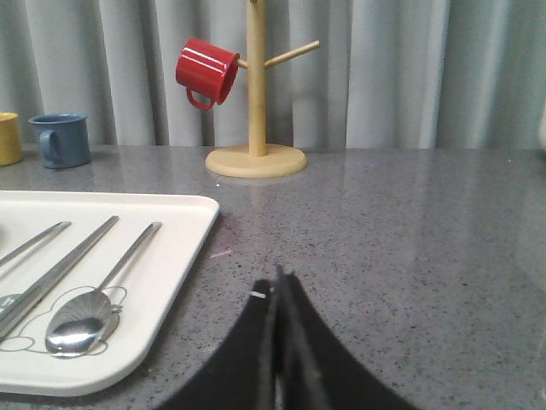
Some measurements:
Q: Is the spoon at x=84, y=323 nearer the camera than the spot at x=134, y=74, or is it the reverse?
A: the spoon at x=84, y=323
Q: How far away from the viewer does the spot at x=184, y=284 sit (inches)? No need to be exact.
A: 13 inches
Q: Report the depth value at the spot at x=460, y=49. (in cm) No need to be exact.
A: 66 centimeters
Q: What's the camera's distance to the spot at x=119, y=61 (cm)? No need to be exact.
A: 69 centimeters
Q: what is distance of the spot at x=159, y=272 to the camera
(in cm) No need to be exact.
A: 34 centimeters
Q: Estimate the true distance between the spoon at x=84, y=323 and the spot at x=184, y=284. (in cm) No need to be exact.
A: 8 centimeters
